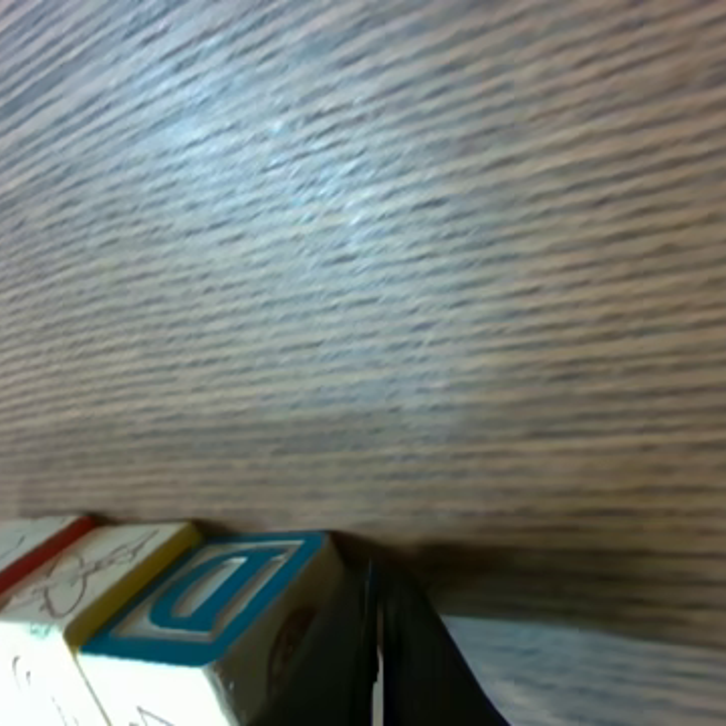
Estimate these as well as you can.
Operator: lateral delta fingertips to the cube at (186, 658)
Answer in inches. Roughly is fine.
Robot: 1 to the left
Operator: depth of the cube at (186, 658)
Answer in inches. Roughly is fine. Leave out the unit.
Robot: 3
